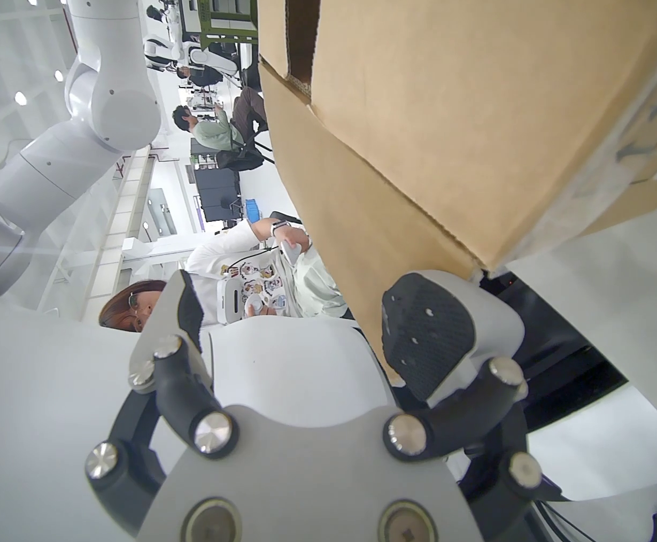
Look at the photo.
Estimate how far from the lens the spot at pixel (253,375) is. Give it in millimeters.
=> 247
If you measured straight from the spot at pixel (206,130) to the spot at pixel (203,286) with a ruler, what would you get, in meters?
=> 2.194
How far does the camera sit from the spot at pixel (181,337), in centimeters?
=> 8.1
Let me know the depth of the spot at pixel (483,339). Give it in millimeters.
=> 75
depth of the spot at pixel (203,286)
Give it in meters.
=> 0.907
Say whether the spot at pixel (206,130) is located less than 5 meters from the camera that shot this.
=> Yes
